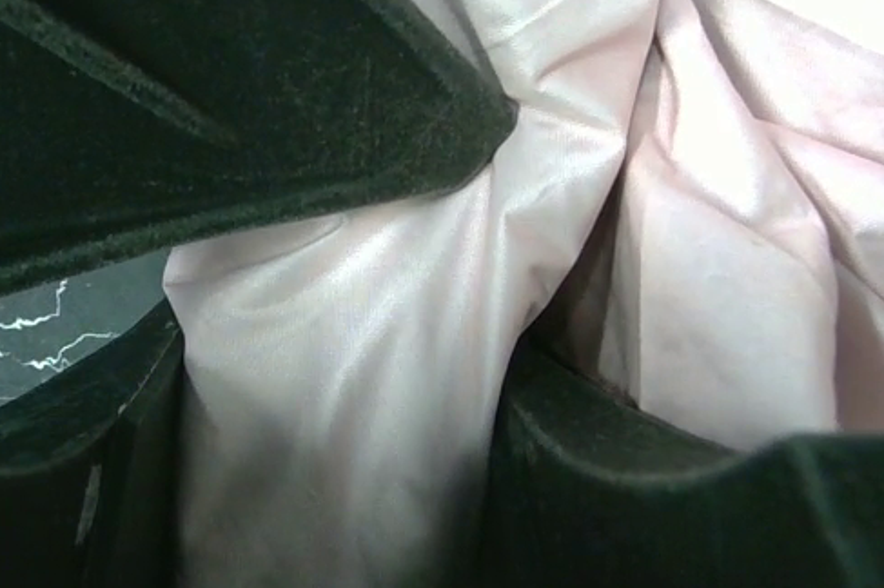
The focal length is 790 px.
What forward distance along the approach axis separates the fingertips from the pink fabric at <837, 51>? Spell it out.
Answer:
nine millimetres
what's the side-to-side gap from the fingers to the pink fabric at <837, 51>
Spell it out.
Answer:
right: seventy-seven millimetres
